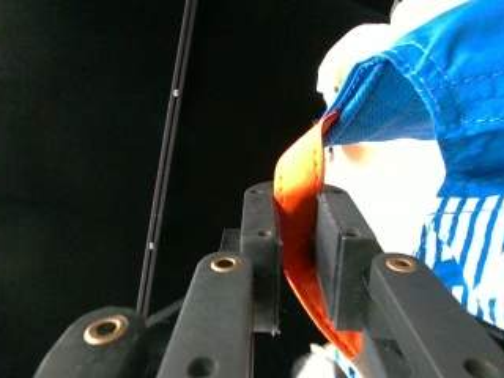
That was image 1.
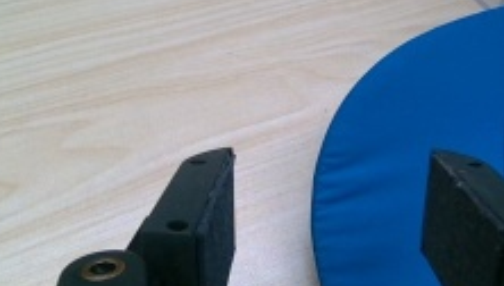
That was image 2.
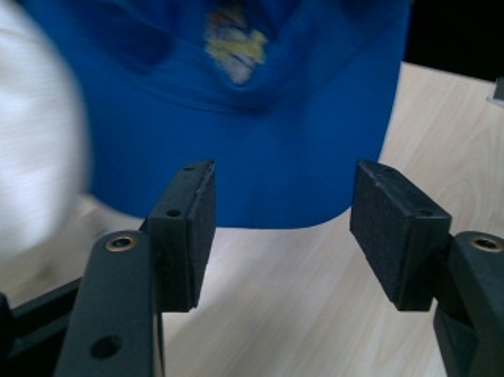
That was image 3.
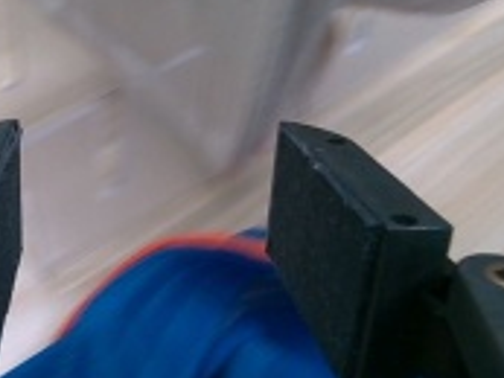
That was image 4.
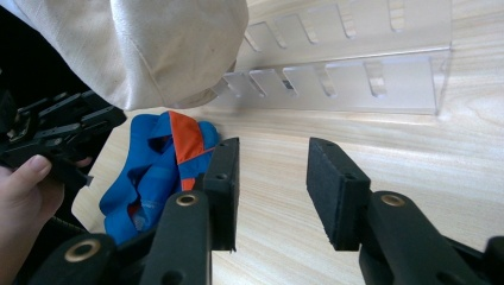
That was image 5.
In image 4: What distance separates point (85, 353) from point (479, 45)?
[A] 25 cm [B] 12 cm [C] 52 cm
A

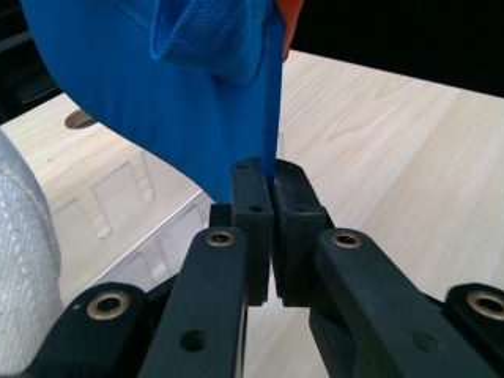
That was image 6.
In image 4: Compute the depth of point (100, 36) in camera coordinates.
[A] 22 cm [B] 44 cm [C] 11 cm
A

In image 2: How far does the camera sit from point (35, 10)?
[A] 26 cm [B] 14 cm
A

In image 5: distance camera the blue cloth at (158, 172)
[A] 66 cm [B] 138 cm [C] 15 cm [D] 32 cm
D

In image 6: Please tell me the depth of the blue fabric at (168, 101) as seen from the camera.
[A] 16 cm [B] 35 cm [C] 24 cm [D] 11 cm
A

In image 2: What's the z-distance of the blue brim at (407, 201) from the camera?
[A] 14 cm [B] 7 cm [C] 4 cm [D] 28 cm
A

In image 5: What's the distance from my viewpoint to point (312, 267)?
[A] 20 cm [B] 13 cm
A

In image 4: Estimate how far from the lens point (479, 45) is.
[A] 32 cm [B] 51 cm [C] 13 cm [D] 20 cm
A

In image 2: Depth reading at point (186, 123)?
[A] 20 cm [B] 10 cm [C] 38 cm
A

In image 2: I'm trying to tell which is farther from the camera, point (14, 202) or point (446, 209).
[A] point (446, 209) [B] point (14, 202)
B

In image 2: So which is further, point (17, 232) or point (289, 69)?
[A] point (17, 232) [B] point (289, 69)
B

